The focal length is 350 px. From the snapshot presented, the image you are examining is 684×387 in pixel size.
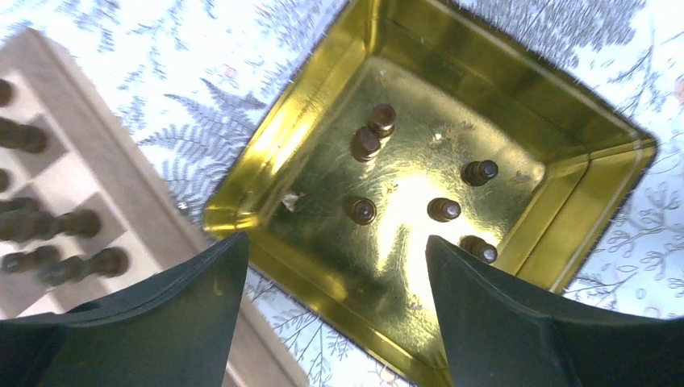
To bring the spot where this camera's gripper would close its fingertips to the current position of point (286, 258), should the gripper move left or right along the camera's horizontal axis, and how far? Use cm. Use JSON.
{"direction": "left", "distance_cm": 3.4}

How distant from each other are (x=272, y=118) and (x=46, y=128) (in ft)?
0.494

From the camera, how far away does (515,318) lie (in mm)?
74

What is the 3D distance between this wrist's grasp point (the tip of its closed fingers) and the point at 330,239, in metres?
0.073

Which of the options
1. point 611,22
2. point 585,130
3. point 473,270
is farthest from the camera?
point 611,22

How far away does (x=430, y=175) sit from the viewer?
0.220 m

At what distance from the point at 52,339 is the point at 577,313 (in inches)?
3.44

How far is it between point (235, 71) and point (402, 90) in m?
0.113

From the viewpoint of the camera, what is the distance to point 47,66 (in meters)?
0.213

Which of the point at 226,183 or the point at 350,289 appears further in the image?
the point at 350,289

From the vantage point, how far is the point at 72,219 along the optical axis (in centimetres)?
18.9

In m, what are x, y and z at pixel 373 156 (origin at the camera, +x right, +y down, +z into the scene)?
(0.018, -0.025, 0.213)

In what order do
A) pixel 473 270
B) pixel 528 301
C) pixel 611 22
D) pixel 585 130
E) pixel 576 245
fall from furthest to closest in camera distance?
pixel 611 22 → pixel 585 130 → pixel 576 245 → pixel 473 270 → pixel 528 301

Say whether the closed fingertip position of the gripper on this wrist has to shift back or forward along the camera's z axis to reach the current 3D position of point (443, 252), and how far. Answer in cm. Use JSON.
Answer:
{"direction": "back", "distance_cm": 2.5}

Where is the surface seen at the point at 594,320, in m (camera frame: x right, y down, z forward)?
(0.042, 0.021, 0.058)

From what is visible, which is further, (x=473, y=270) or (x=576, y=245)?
(x=576, y=245)

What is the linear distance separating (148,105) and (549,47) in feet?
0.888

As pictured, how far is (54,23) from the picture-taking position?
0.790 ft

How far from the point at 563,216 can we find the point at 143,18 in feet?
0.991

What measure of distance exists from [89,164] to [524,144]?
0.885 feet

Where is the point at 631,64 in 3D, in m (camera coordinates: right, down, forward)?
(0.185, -0.086, 0.221)

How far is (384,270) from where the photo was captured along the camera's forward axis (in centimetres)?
21.9

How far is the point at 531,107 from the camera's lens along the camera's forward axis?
0.209 metres

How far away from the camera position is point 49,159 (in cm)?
21.0

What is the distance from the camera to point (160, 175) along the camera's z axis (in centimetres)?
23.2

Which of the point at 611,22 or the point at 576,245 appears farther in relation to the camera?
the point at 611,22

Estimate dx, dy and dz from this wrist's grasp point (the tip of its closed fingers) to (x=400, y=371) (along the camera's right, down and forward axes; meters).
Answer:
(0.030, 0.068, 0.022)
